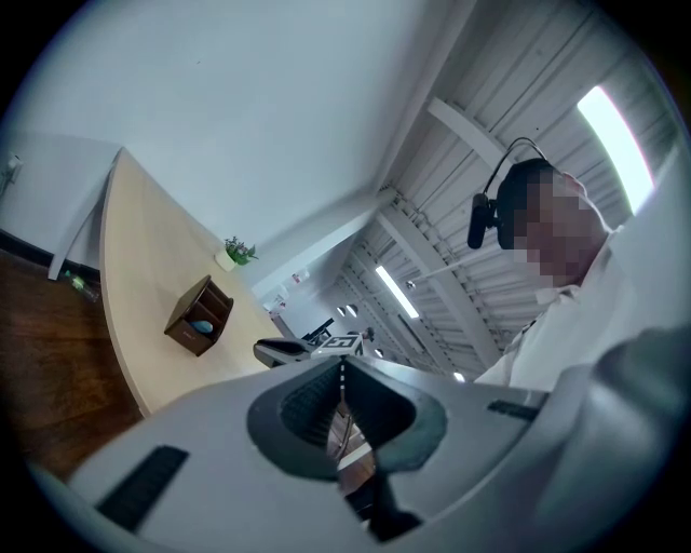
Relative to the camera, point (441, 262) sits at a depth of 2.10 meters.
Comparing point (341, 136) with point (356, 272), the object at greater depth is point (356, 272).
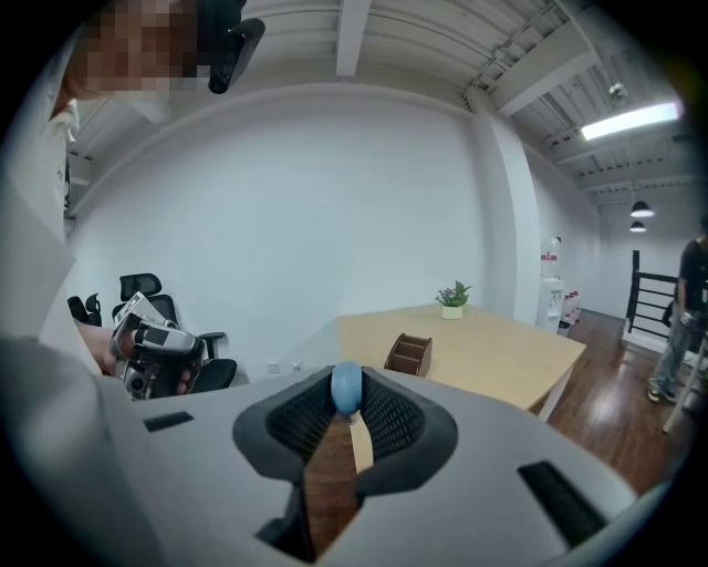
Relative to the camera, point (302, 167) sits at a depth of 0.98 meters.
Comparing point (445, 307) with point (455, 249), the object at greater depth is point (455, 249).
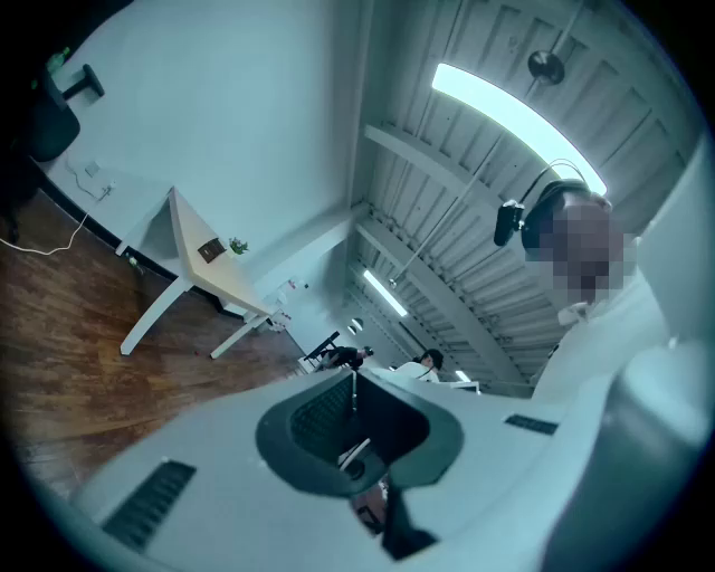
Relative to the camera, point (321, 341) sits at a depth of 4.41 meters.
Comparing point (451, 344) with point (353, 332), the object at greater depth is point (353, 332).
